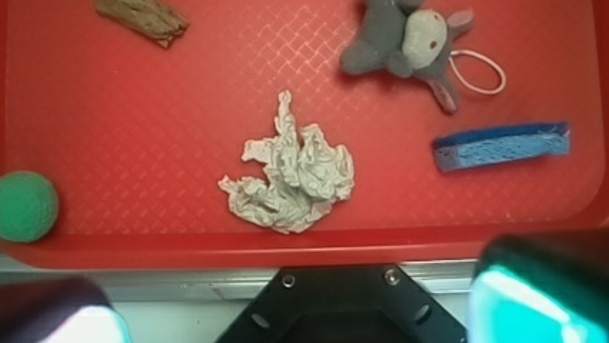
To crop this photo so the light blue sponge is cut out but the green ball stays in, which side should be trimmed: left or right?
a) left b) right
b
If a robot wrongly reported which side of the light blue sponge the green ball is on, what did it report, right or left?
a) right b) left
a
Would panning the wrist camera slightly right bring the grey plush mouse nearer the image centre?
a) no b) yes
b
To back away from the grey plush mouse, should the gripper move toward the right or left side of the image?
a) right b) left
b
